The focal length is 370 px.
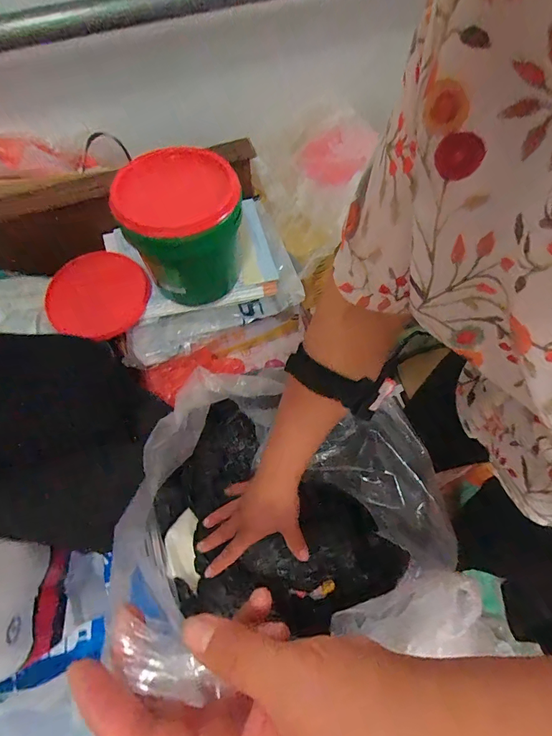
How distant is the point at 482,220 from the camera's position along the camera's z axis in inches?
8.83

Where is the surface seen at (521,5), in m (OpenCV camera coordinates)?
(0.102, -0.150, 0.153)

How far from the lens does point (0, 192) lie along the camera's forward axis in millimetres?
653

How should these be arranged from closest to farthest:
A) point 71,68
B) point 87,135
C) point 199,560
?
point 199,560, point 71,68, point 87,135

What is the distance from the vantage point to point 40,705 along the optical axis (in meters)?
0.500

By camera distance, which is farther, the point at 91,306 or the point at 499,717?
the point at 91,306

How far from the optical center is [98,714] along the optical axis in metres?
0.148

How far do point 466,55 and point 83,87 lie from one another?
80.7 centimetres

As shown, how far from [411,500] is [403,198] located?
0.347 meters

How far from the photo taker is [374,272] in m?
0.280

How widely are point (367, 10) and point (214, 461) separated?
0.969 meters

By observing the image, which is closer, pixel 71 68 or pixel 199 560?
pixel 199 560

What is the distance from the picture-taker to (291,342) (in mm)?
812

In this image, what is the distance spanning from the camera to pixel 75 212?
700 millimetres

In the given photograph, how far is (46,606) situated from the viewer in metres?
0.492

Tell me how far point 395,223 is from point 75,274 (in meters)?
0.644

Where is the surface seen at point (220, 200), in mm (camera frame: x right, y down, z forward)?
(-82, -248, 550)

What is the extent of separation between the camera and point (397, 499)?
1.478ft

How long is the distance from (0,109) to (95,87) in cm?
17.4

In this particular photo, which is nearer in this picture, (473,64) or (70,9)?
(473,64)

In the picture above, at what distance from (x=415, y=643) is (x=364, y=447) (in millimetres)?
216

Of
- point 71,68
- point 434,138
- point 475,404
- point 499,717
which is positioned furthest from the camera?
point 71,68

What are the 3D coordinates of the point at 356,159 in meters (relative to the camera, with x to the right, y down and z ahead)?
(0.176, -0.454, 0.810)
